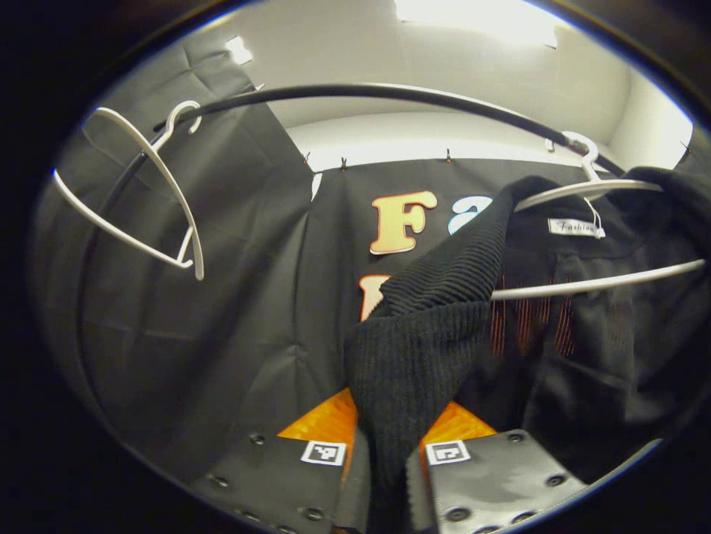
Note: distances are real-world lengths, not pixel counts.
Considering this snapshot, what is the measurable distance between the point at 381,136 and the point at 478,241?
1635 mm

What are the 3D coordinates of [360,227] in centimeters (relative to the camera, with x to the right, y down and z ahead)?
(1.9, -20.0, 103.7)

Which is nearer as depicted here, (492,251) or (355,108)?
(492,251)

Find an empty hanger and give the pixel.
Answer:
(144, 200)

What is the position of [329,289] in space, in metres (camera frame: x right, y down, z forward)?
(-0.110, 0.109, 1.003)

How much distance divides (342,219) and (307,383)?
33.28 inches

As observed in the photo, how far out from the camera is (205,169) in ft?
1.86

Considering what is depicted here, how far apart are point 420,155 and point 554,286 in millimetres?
1203

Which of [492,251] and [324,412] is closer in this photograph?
[324,412]

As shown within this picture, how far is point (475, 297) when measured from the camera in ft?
0.34

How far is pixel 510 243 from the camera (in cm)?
15.0

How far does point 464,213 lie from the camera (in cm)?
85.2

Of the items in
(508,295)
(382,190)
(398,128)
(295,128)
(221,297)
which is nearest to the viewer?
(508,295)

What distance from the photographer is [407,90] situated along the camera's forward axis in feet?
0.50

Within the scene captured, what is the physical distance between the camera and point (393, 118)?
4.826 ft

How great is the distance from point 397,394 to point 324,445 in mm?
40

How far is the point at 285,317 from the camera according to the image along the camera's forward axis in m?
0.94

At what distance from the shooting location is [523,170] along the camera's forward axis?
0.81 m
